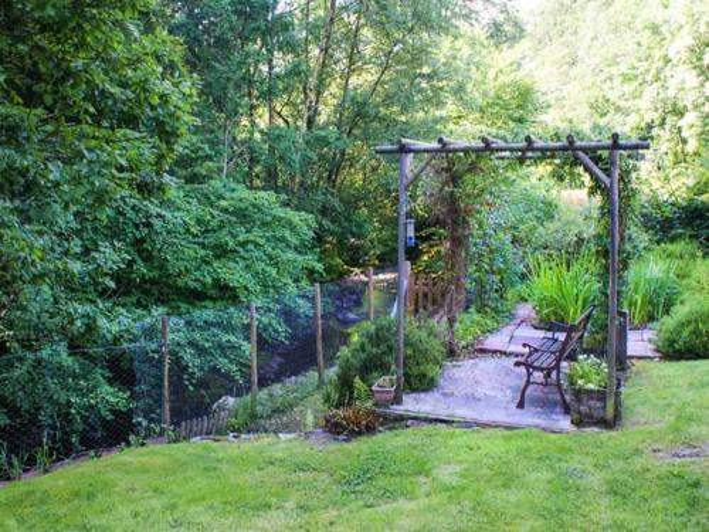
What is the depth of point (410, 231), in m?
5.934
